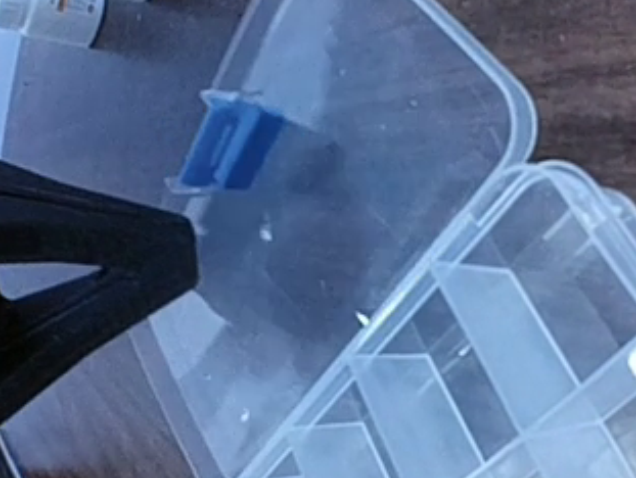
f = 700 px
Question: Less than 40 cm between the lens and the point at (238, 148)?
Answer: Yes.

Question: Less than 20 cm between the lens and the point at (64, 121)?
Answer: No.

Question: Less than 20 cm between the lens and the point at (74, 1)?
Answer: No.

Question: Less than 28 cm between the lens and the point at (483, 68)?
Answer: Yes.

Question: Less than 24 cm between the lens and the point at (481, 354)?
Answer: Yes.

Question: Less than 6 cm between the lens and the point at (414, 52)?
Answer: No.

